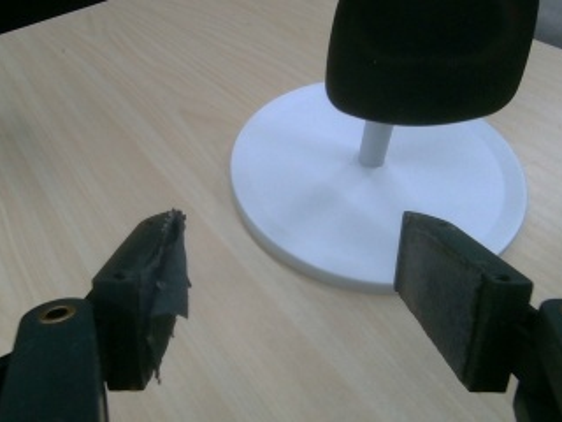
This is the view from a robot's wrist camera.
<question>Distance, the bowl at (427, 57) to the pole at (373, 146)?
Options: 24.1 cm | 5.7 cm | 11.8 cm</question>
<answer>11.8 cm</answer>
<question>Which one is more distant from the lens: the bowl at (427, 57) or the pole at (373, 146)?
Options: the bowl | the pole</question>
<answer>the pole</answer>
<question>Distance, pixel (250, 160) to pixel (190, 254)?
Options: 8.4 cm | 4.5 cm</question>
<answer>8.4 cm</answer>
<question>In this picture, how far from the camera is pixel (510, 247)?
Options: 12.3 cm | 25.2 cm | 6.0 cm | 51.6 cm</question>
<answer>25.2 cm</answer>
<question>Along the viewing direction, how far away is pixel (129, 201)?
Options: 45.7 cm | 27.3 cm</question>
<answer>27.3 cm</answer>
<question>Need to know how much deeper pixel (250, 160) is than pixel (190, 254).
Options: 6.6 cm | 3.9 cm</question>
<answer>3.9 cm</answer>
<question>Checking: how far is pixel (234, 203) from my camera right now?
Options: 2.8 cm | 27.3 cm | 12.7 cm | 5.9 cm</question>
<answer>27.3 cm</answer>
